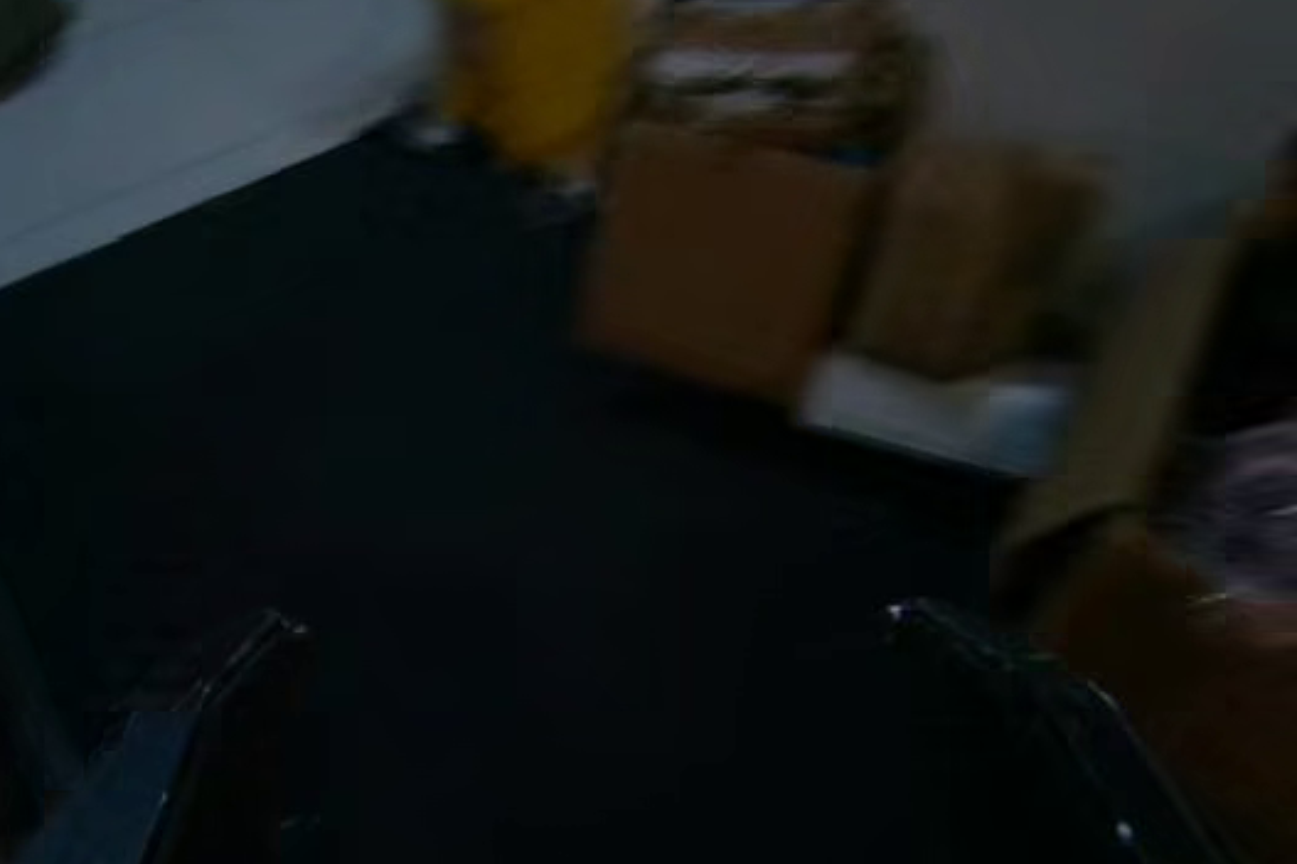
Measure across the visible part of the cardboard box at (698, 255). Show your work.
True size ≈ 24.4 cm
Edges: (599, 230), (838, 290)
Size in pixels = √((838 − 599)² + (290 − 230)²) = 246 px
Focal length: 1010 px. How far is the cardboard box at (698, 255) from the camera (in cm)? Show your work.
Depth = focal length × true size / size in pixels = 1010 × 24.4 / 246 = 100.2 cm
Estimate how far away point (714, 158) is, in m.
0.959
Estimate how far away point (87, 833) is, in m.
0.072
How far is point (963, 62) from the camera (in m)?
1.021
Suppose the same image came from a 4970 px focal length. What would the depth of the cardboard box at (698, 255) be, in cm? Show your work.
Depth = focal length × true size / size in pixels = 4970 × 24.4 / 246 = 493.0 cm
